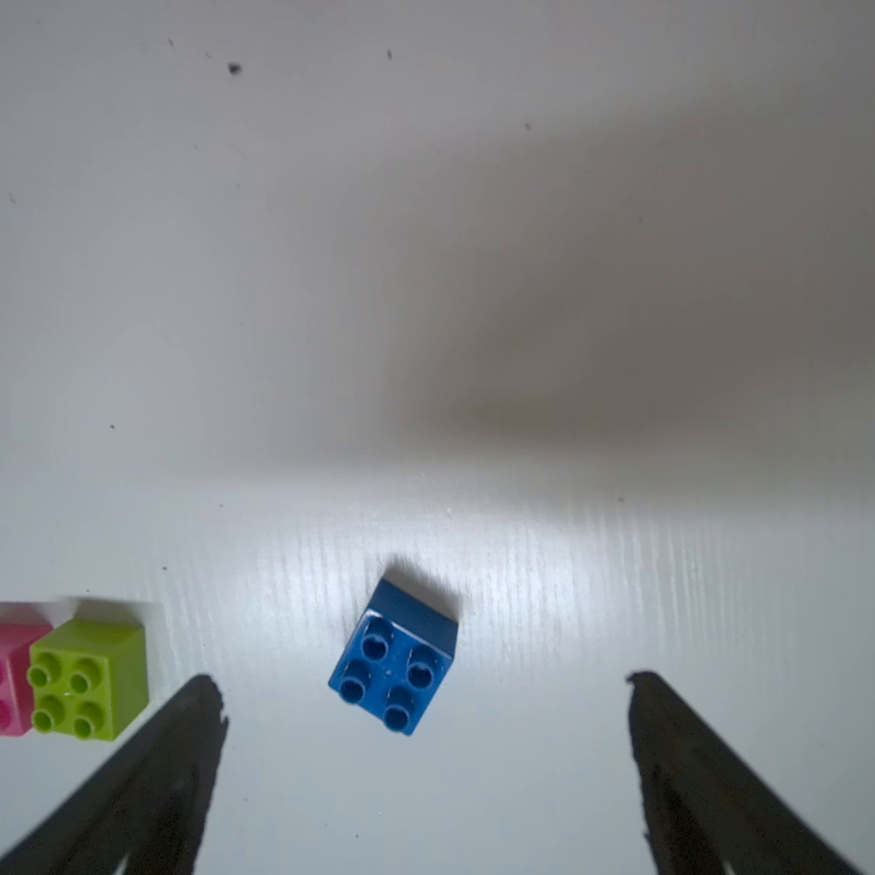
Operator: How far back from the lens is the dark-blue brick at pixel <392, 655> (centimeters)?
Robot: Roughly 15.9 centimeters.
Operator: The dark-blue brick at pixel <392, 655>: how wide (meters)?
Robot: Roughly 0.031 meters.
